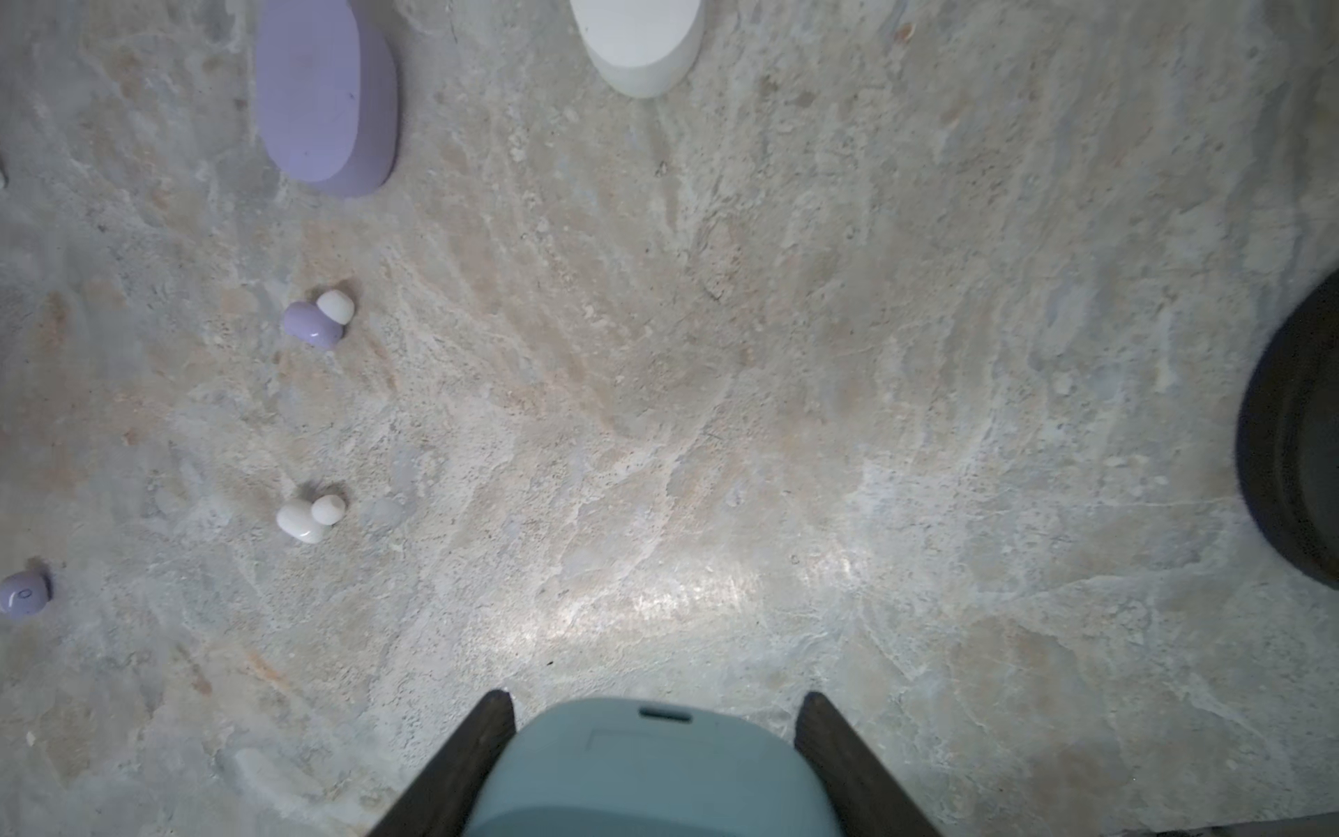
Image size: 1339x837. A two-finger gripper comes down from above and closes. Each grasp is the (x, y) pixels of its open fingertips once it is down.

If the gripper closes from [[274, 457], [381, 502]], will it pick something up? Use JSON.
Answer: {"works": false, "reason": "slips"}

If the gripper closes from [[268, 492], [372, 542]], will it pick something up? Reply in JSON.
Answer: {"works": true}

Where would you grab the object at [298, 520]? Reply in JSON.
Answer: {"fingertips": [[310, 472], [333, 560]]}

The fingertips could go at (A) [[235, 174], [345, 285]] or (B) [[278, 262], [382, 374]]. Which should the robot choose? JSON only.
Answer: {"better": "B", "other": "finger_hits_object"}

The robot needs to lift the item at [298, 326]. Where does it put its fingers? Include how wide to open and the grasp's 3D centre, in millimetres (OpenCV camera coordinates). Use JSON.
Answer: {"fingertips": [[328, 260], [331, 375]], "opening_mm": 44, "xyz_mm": [-131, -52, 195]}

